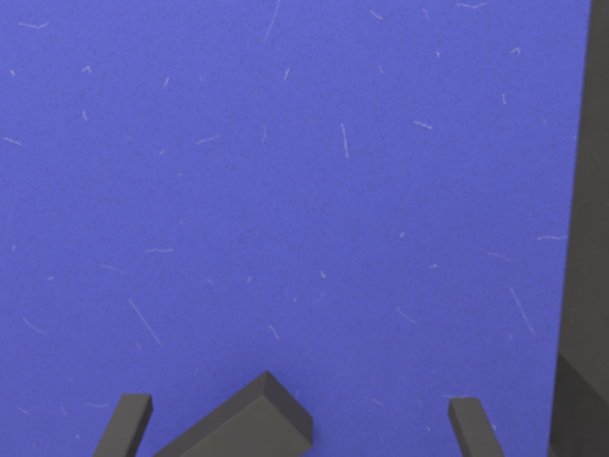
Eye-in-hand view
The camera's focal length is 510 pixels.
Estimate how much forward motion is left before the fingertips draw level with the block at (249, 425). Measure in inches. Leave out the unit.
3.8

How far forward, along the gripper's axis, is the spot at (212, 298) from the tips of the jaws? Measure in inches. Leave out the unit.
5.3

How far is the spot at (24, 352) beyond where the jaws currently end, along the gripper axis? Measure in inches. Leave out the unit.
5.2

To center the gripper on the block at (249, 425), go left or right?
left

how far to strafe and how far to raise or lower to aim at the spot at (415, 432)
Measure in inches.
2.8 to the right / 5.1 down

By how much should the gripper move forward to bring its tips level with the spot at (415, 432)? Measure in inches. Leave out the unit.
4.8

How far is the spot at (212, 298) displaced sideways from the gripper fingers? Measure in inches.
2.1 to the left

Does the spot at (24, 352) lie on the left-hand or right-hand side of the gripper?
left

